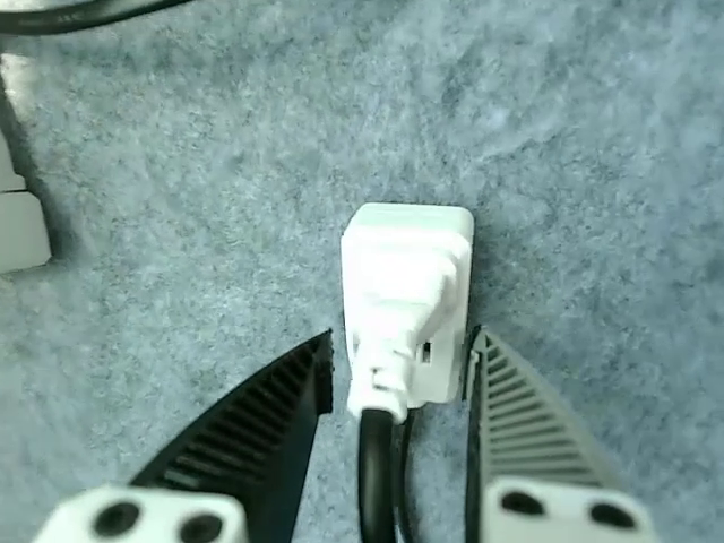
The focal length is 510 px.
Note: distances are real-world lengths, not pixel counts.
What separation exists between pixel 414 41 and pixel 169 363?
11.7 cm

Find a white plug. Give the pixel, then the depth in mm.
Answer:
(399, 350), 106 mm

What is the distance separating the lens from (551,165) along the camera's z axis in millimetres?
127

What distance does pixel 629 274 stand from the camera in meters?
0.13

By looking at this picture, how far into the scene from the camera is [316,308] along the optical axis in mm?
147

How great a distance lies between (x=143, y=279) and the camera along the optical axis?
0.15 metres

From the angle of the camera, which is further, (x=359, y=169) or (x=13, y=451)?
(x=13, y=451)

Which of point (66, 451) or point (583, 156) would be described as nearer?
point (583, 156)

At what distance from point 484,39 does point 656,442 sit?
0.403 ft

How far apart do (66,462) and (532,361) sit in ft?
0.53

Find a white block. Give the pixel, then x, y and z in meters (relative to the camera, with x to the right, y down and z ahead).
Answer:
(22, 225), at (-0.090, -0.012, 0.136)

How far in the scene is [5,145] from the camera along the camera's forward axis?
0.14 metres

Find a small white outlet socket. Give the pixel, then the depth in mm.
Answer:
[411,239], 114 mm

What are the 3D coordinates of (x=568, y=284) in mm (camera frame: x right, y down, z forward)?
(55, 3, 137)

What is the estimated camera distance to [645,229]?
0.426ft

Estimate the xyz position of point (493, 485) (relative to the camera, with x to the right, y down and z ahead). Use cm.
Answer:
(2.0, 3.3, 7.8)

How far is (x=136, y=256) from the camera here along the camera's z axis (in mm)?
149

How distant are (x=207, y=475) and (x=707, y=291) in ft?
0.42

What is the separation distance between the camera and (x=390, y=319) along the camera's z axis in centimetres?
10.9

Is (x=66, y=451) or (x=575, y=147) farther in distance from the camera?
(x=66, y=451)
